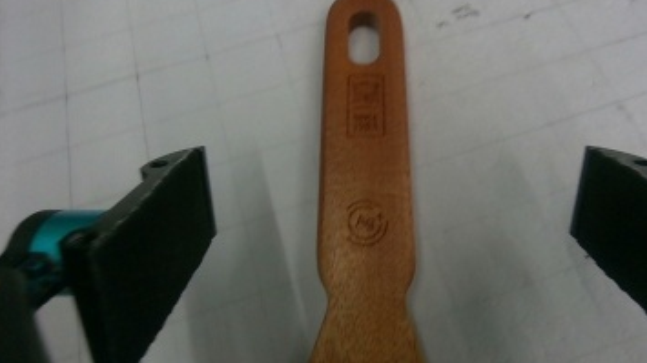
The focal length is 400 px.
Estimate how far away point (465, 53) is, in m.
0.127
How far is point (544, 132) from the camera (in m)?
0.116
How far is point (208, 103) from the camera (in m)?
0.124
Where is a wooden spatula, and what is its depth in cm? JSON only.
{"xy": [367, 336], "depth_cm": 9.0}
